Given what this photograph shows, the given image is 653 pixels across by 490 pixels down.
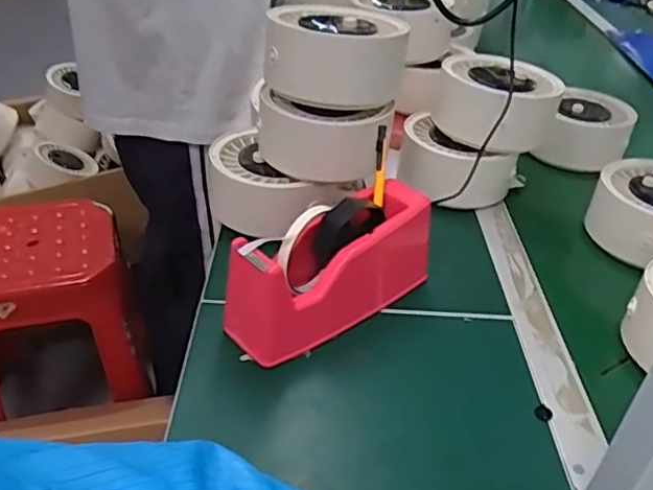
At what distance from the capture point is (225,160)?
662 millimetres

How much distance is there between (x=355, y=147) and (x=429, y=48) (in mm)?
314

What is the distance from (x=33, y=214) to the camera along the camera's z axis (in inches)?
44.38

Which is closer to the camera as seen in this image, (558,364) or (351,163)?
(558,364)

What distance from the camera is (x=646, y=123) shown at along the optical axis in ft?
6.665

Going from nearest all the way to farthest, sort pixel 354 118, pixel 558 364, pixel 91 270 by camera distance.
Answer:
pixel 558 364 < pixel 354 118 < pixel 91 270

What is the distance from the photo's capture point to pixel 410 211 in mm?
570

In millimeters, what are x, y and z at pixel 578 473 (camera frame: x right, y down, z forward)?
(185, 168, 459)

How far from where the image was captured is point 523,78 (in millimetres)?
748

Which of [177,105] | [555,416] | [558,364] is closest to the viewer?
[555,416]

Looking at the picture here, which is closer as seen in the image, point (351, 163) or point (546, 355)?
point (546, 355)

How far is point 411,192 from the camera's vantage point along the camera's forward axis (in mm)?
596

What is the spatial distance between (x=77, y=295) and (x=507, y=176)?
69.3 centimetres

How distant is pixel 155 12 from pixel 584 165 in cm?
59.6

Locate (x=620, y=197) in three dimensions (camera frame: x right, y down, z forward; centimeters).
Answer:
(32.1, -5.1, 69.2)

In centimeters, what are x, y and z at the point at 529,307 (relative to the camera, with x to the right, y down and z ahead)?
(19.7, 6.1, 61.3)

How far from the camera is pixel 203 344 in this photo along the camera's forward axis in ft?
1.851

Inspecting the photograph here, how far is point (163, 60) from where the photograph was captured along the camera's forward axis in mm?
785

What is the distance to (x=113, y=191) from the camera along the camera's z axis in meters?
1.271

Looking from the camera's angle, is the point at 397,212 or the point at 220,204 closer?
the point at 397,212

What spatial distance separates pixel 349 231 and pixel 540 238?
31.4 cm

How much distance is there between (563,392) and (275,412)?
24.0 cm

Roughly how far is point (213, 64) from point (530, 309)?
18.52 inches
